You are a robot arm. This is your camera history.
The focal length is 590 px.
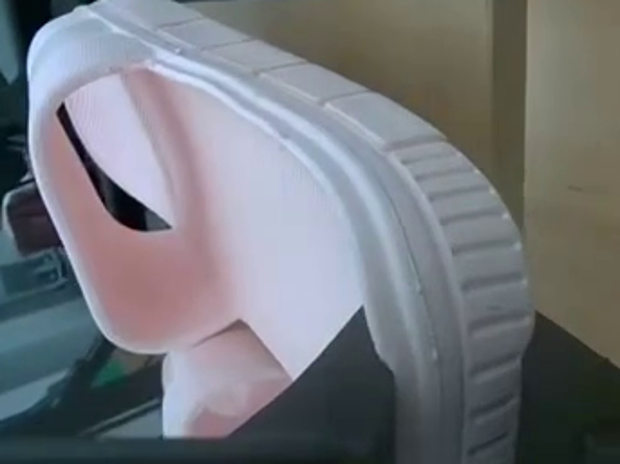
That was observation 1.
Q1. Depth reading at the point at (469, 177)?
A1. I'd say 85 mm.

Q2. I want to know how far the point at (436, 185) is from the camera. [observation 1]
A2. Close to 85 mm.

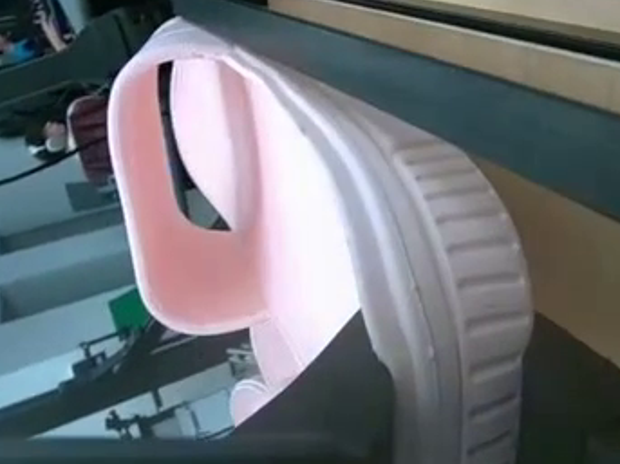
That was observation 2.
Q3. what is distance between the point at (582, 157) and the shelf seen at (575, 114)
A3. About 5 mm, straight-line.

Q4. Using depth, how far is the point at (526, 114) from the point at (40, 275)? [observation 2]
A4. Approximately 4758 mm.

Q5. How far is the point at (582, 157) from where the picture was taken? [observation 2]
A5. It's about 67 mm away.

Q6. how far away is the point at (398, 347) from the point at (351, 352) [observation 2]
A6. approx 6 mm

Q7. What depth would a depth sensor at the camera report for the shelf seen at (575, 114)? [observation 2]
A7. 66 mm from the camera.

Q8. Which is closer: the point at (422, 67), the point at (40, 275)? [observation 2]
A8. the point at (422, 67)

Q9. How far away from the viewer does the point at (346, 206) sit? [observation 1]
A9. It's about 86 mm away.

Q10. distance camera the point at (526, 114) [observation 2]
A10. I'd estimate 72 mm.

